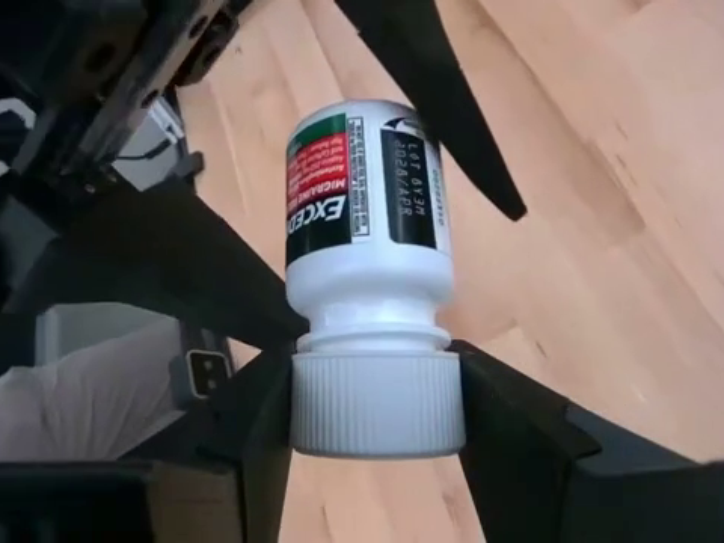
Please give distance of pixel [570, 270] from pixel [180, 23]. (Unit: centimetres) 27.8
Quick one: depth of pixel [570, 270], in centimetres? 31.6
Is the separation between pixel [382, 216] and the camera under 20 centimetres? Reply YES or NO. YES
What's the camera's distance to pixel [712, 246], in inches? 11.1
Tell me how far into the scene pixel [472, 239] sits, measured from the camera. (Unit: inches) 14.0
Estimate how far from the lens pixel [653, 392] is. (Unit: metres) 0.278
